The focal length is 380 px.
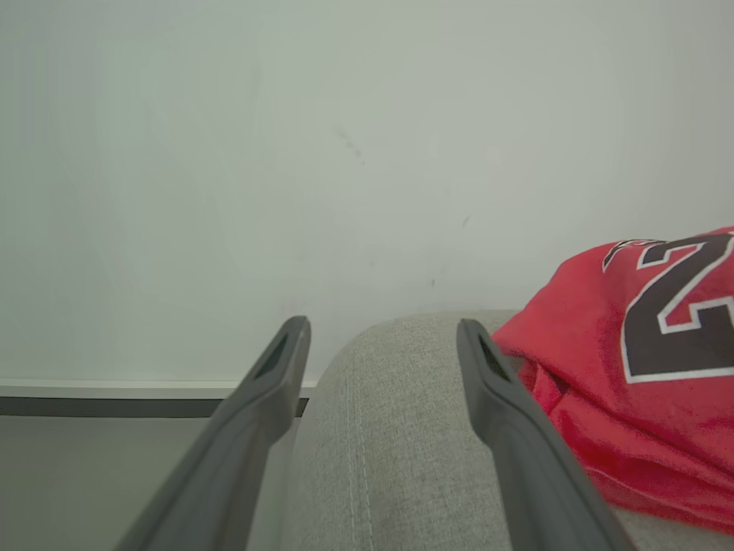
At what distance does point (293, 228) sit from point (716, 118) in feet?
1.907

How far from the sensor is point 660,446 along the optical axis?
0.426 ft

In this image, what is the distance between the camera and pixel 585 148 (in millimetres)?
477

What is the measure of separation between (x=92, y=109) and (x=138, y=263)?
17.8cm

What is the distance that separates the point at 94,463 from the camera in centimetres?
49.7

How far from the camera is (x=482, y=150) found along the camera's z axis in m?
0.468

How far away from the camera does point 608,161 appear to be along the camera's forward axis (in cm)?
48.6

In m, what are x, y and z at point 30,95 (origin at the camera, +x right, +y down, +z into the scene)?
(-0.356, -0.190, 0.405)

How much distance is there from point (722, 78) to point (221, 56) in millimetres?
610

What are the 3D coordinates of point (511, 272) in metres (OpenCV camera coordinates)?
(0.211, -0.005, 0.543)

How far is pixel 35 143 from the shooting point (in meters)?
0.424

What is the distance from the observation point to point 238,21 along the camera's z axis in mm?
398

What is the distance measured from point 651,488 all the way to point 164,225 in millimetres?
517

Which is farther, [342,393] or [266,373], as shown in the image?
[342,393]

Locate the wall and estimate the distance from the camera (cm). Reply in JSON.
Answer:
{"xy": [281, 152], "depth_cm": 45.1}

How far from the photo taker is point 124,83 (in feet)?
1.347

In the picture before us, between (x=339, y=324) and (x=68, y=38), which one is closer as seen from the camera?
(x=68, y=38)

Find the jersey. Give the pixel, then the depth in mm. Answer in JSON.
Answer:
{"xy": [702, 398], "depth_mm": 124}
